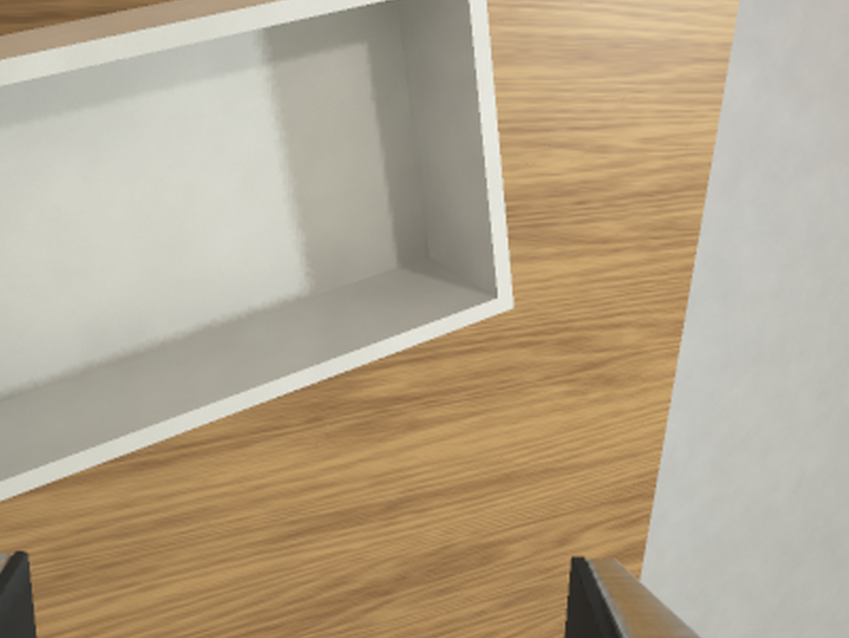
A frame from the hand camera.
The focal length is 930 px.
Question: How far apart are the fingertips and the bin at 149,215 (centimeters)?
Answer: Approximately 22.2 centimetres

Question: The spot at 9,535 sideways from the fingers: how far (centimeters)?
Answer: Left: 13.2 centimetres

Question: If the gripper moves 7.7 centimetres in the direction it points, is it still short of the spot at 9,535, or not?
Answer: Yes

